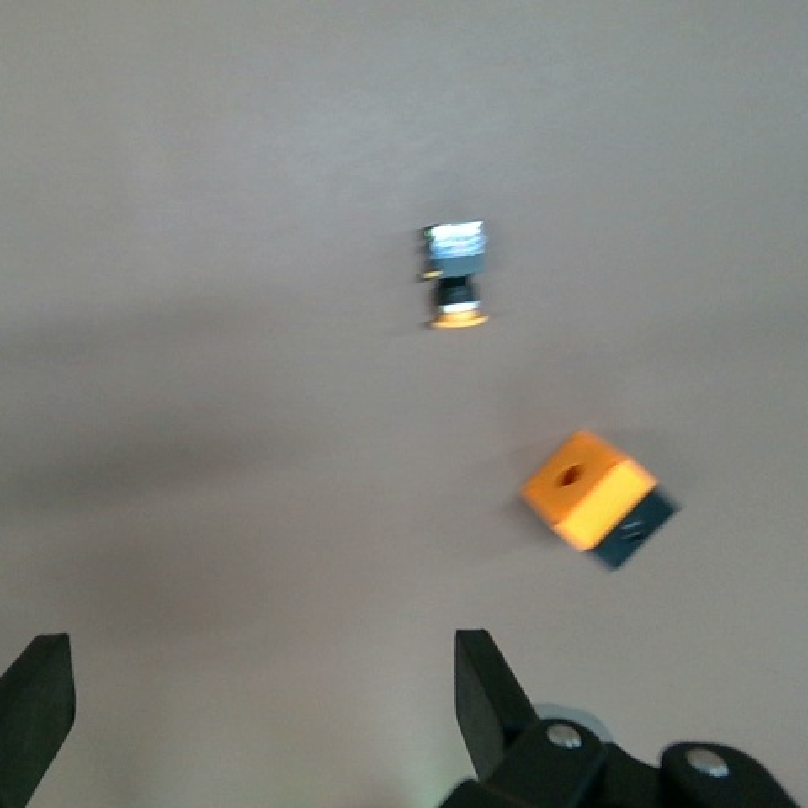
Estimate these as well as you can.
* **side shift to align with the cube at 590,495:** right 22.3 cm
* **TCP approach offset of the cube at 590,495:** 31.1 cm
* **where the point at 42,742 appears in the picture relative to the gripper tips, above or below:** below
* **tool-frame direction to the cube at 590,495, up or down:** down
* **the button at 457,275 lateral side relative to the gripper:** right
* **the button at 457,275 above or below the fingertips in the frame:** above
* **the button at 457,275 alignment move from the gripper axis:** right 12.3 cm and up 11.9 cm
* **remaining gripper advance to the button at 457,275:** 32.6 cm
